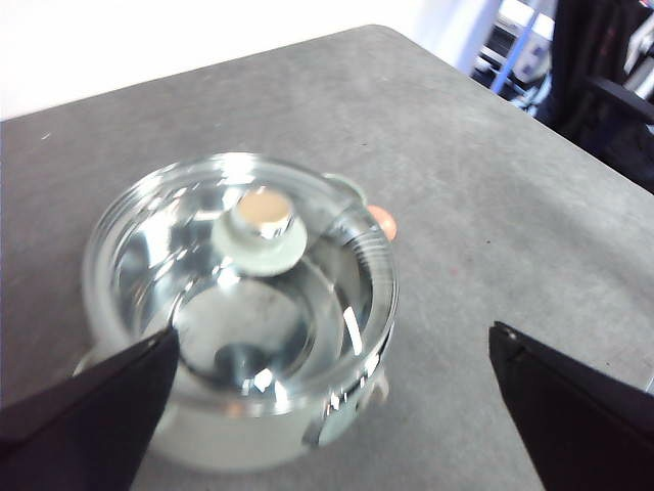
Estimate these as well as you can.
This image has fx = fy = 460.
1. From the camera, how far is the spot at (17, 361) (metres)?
0.419 metres
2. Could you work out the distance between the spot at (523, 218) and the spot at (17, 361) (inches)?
25.8 inches
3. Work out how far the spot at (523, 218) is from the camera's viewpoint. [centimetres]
70.6 centimetres
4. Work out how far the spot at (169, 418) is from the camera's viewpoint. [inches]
12.0 inches
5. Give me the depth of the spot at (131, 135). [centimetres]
64.2 centimetres
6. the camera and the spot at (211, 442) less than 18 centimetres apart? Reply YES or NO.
NO
